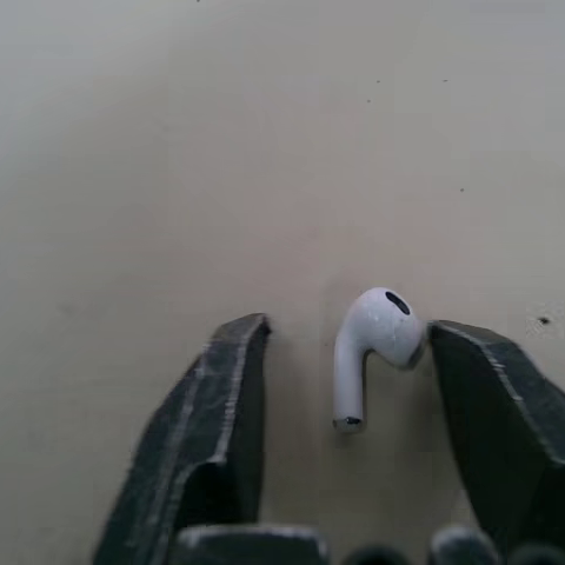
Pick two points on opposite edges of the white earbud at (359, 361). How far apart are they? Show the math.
Real size ~ 2.4 cm
Edge pixels: (333, 393), (408, 305)
Size in pixels = sqrt((408 - 333)**2 + (393 - 305)**2) = 116 px
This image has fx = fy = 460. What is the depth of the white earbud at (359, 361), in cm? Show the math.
Depth = focal length * real size / size in pixels = 460 * 2.4 / 116 = 9.5 cm
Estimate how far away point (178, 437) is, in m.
0.061
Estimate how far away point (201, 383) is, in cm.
6.9
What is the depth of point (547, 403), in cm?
6.5
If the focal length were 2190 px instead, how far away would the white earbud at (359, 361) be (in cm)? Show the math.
Depth = focal length * real size / size in pixels = 2190 * 2.4 / 116 = 45.3 cm
